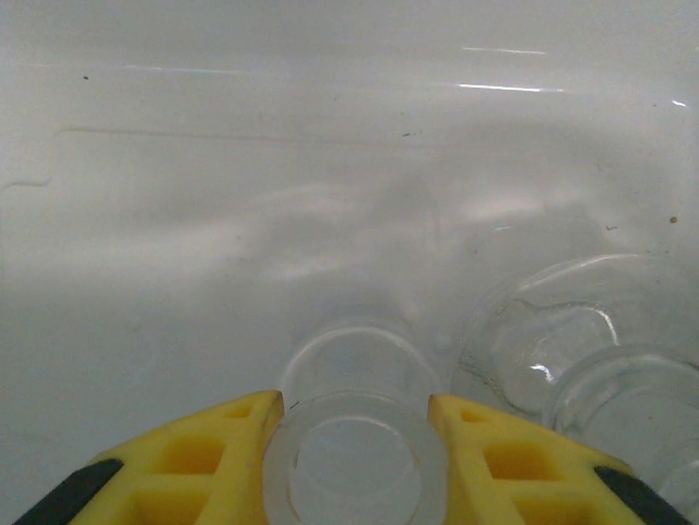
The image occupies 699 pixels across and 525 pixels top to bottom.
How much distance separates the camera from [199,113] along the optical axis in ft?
0.48

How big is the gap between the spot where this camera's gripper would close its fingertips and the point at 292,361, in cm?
6.5

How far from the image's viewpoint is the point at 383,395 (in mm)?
151

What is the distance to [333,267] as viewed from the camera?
5.89 inches

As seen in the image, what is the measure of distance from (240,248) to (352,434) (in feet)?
0.26

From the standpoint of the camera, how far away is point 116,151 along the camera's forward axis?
0.15 m

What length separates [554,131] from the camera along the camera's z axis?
0.14 m

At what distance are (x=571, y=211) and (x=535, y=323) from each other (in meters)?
0.04

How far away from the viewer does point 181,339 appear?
15.6 centimetres

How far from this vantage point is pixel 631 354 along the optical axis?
140 mm

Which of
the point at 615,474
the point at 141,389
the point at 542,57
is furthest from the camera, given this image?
the point at 141,389

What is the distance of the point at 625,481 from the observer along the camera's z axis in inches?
2.27

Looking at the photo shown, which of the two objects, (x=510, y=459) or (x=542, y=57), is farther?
(x=542, y=57)

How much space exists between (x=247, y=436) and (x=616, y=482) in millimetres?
55

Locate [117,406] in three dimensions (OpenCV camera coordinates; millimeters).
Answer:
(-89, 55, 161)

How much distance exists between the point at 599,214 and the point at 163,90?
155 millimetres

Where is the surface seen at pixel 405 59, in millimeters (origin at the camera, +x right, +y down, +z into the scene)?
(19, -66, 139)

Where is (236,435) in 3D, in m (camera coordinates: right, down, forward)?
(-0.019, 0.029, 0.071)

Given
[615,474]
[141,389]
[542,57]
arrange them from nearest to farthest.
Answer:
[615,474], [542,57], [141,389]

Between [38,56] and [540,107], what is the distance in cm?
17.3

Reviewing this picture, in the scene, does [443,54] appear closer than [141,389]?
Yes

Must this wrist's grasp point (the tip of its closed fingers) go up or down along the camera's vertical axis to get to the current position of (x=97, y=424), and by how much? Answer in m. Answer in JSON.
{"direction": "down", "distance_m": 0.029}

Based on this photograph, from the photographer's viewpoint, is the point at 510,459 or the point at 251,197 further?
the point at 251,197

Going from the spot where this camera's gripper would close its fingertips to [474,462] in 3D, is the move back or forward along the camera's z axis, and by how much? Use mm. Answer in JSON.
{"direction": "back", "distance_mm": 29}

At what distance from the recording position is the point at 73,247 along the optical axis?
155mm

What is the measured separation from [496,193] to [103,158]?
0.14 metres

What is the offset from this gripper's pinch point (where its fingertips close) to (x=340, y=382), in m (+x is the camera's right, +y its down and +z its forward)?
(-0.005, 0.009, 0.060)
